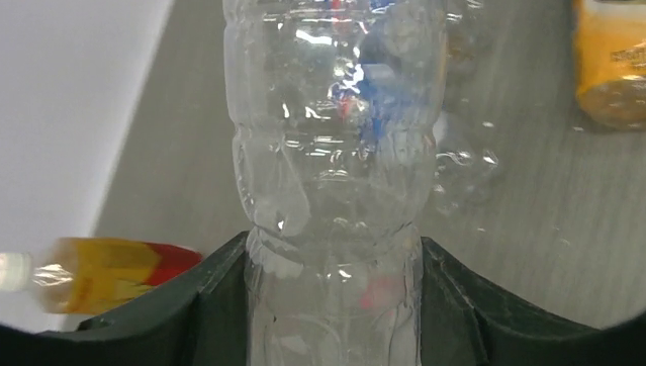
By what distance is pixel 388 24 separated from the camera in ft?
0.34

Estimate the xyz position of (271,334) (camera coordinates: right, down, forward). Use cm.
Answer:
(-1.4, 4.0, 11.7)

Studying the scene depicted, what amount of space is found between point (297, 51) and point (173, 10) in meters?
0.64

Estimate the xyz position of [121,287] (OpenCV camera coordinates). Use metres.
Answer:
(-0.176, 0.092, 0.387)

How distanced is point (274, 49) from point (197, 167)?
1.497ft

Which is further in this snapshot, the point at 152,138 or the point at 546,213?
the point at 152,138

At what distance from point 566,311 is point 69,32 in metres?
0.65

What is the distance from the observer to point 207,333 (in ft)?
0.30

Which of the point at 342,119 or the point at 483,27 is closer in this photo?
the point at 342,119

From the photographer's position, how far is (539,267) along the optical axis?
0.28 metres

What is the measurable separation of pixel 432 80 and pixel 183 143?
50.3 cm

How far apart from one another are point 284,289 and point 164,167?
0.51 metres

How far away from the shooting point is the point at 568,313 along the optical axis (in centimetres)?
26.9

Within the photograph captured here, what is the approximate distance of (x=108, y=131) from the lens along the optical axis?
64.7 cm

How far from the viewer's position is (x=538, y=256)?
0.943ft

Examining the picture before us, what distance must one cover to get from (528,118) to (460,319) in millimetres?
270

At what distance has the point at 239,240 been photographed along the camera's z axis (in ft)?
0.44

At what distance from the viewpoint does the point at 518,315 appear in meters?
0.08

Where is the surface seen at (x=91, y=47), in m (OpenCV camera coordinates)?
(-0.318, -0.187, 0.612)

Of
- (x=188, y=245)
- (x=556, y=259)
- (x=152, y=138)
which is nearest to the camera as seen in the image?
(x=556, y=259)

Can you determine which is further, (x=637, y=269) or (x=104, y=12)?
(x=104, y=12)

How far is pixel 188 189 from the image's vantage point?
1.764 ft

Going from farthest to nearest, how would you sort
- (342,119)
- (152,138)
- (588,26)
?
(152,138)
(588,26)
(342,119)
